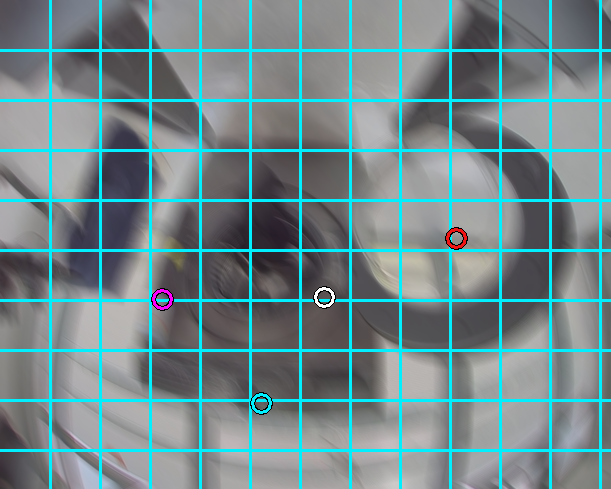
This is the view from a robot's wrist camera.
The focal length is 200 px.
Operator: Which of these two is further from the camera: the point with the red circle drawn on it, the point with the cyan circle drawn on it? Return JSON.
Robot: {"estimate": "point with the cyan circle drawn on it"}
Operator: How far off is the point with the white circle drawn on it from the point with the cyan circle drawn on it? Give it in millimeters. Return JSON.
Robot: {"estimate_mm": 273}
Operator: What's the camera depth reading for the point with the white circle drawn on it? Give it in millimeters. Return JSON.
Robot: {"estimate_mm": 464}
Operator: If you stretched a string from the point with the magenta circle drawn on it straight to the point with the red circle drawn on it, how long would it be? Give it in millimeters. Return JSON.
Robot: {"estimate_mm": 632}
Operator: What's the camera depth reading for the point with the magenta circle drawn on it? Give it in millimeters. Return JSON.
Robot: {"estimate_mm": 424}
